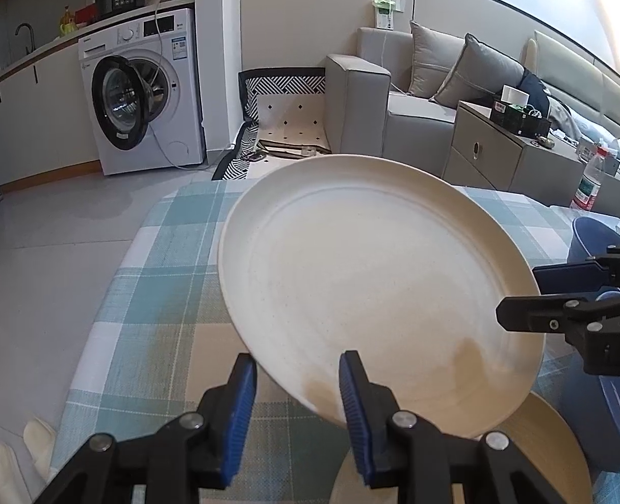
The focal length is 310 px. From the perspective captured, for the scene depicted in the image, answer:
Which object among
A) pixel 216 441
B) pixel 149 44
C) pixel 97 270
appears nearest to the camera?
pixel 216 441

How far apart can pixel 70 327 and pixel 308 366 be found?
97.4cm

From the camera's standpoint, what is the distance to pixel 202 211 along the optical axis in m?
0.384

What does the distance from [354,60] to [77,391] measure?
1.662 metres

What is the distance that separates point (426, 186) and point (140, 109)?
4.180ft

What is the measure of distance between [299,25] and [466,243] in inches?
74.94

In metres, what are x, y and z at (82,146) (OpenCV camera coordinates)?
(-1.331, -0.664, 1.423)

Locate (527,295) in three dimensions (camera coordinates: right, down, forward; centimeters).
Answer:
(14.1, 2.5, 16.4)

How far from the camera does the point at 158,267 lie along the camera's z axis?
302mm

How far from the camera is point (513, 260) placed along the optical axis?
0.598 ft

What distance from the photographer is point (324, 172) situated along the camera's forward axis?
0.212 meters

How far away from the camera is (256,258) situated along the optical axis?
0.164m

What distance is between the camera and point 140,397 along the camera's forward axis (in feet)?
0.632

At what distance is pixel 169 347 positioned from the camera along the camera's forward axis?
0.754ft

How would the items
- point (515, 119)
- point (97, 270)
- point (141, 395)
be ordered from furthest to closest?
point (97, 270) → point (515, 119) → point (141, 395)

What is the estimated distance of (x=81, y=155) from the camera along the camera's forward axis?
4.783 ft

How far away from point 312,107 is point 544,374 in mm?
1978

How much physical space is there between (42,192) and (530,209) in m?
2.317

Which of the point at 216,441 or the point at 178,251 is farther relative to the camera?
the point at 178,251

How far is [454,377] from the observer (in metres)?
0.142

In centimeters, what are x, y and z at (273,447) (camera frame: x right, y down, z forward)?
(-2.4, 12.8, 17.6)

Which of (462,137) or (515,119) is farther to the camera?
(462,137)

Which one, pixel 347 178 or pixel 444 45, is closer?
pixel 347 178
